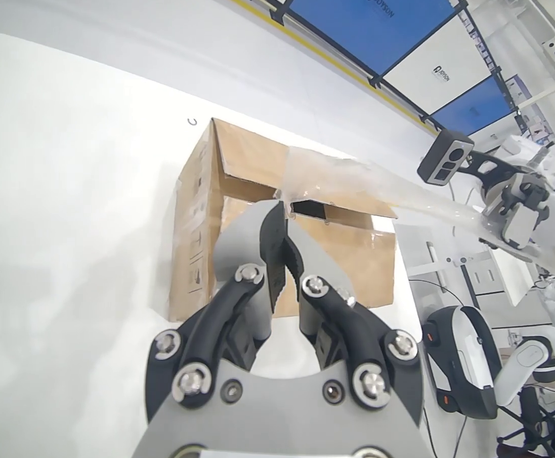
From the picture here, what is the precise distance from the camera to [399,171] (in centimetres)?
242.0

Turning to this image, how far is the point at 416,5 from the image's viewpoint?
1965 mm

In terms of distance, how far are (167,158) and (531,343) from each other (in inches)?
80.91

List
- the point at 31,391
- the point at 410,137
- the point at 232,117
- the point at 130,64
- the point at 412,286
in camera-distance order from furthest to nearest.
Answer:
the point at 410,137 → the point at 412,286 → the point at 130,64 → the point at 232,117 → the point at 31,391

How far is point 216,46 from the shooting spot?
1480 millimetres

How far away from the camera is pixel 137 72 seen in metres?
1.119

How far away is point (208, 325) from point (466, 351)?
75.80 inches

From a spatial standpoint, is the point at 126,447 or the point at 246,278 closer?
the point at 246,278

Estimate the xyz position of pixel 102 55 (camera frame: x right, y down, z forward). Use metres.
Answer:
(-0.802, -0.788, 1.040)

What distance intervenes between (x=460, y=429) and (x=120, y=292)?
241.8 centimetres

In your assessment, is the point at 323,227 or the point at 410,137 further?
the point at 410,137

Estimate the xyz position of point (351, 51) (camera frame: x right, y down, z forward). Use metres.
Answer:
(0.771, -1.870, 2.405)

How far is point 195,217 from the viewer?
293 millimetres

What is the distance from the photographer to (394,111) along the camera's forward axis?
9.617ft

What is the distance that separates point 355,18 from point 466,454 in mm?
3680

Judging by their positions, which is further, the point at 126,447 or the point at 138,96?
the point at 138,96

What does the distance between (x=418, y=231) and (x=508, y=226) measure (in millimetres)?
2258

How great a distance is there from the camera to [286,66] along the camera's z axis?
1.858m

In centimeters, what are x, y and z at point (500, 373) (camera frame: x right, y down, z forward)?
(138.1, 90.5, 138.2)

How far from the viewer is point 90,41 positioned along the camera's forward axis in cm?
102.4

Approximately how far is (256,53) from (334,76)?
3.087 feet

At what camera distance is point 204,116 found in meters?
0.494

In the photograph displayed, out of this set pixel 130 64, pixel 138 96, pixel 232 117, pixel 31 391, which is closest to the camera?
pixel 31 391
